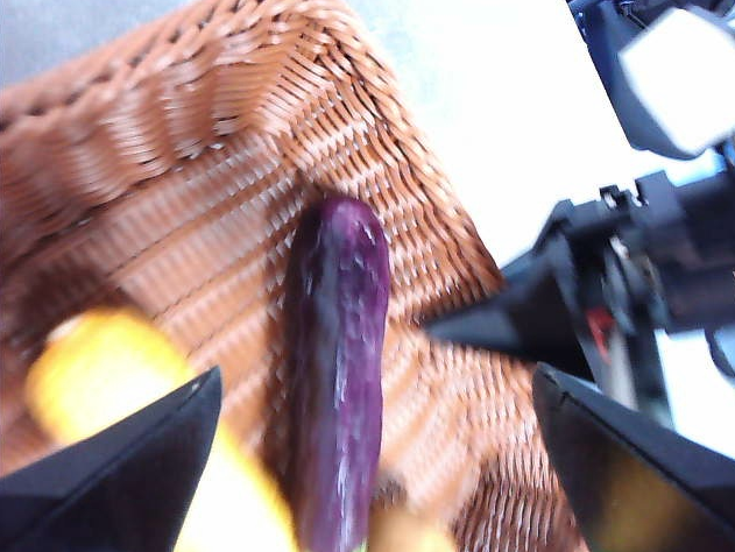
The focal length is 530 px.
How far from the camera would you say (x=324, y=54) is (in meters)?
0.22

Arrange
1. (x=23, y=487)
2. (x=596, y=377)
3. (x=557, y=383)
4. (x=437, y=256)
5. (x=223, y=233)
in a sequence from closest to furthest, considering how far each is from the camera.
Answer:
(x=23, y=487), (x=557, y=383), (x=596, y=377), (x=223, y=233), (x=437, y=256)

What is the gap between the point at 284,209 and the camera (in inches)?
9.83

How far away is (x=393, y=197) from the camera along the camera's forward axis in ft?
0.81

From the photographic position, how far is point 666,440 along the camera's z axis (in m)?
0.08

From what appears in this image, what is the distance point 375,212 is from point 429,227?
2.7 cm

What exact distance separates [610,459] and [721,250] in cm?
16.1

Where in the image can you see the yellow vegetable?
(107, 370)

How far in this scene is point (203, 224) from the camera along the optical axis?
22.8cm

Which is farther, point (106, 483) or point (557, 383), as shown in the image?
point (557, 383)

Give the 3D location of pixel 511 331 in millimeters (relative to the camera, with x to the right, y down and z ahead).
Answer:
(62, 24, 225)

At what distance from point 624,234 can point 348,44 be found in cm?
14.1

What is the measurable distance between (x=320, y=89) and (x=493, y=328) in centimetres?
12.9

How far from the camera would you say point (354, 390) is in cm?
22.3

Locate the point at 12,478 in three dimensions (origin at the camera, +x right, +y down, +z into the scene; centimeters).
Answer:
(-4.5, 2.6, 6.8)

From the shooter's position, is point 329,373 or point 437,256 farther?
point 437,256

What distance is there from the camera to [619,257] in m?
0.23

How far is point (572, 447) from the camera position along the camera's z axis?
97mm

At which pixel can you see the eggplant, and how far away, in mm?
(340,370), 221 mm
